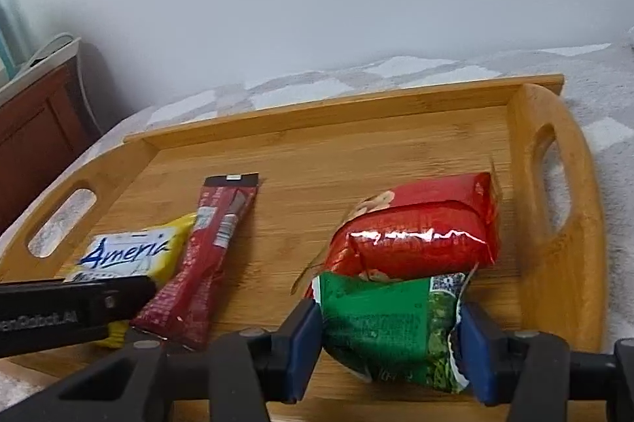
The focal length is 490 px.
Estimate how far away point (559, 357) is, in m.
0.085
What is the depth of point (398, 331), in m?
0.132
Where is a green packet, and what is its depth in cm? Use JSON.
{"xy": [390, 332], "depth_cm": 13.3}
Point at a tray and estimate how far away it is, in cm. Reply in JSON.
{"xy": [324, 155], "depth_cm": 32.5}
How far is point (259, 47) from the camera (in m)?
0.593
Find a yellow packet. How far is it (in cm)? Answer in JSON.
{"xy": [150, 252], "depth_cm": 23.6}
